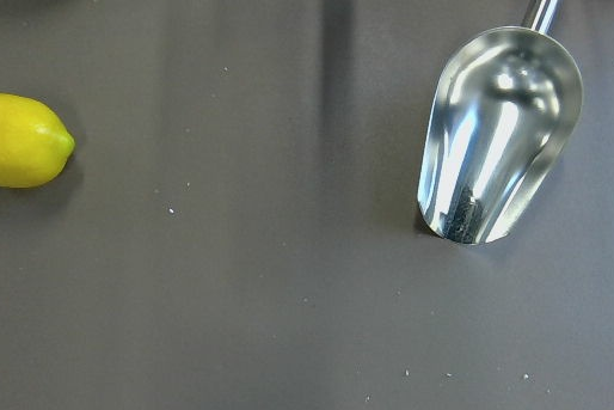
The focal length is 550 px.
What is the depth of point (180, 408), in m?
0.38
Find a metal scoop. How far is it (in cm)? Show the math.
Pixel: (503, 132)
Edge pixels: (443, 69), (567, 140)
Size in pixels = √((567 - 443)² + (140 - 69)²) = 143 px
True size ≈ 9.7 cm
Depth = focal length × true size / size in pixels = 550 × 9.7 / 143 = 37.3 cm
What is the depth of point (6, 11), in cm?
44.2
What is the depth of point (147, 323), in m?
0.39
